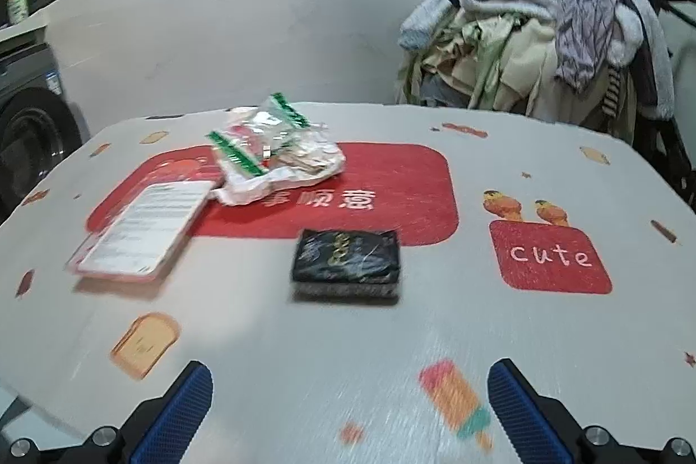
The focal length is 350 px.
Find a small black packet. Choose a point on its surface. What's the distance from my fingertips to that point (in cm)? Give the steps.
Where the fingertips would meet: at (353, 363), depth ≈ 12.9 cm
Small black packet: at (347, 260), depth ≈ 20.3 cm
Ahead = object depth - fingertip depth = 20.3 - 12.9 = 7.4 cm
Right of the fingertips ≈ -0.3 cm
Down from the fingertips ≈ -4.1 cm
Distance = √(ahead² + right² + down²) = √(7.4² + (-0.3)² + (-4.1)²) = 8.5 cm
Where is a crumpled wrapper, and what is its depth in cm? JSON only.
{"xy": [275, 157], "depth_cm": 27.8}
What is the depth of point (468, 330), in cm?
18.5
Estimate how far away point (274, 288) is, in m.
0.216
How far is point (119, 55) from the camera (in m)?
0.828
